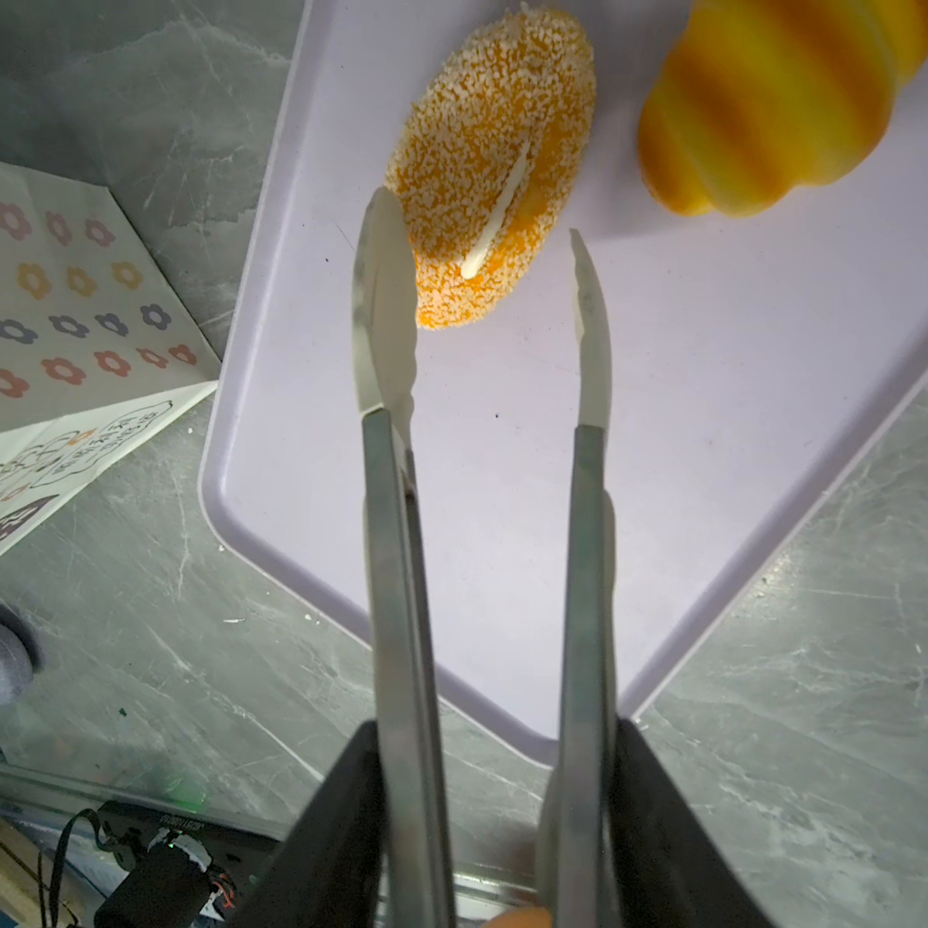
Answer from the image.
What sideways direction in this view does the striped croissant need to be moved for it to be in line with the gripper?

left

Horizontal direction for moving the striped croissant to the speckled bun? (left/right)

left

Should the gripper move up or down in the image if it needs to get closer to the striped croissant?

up

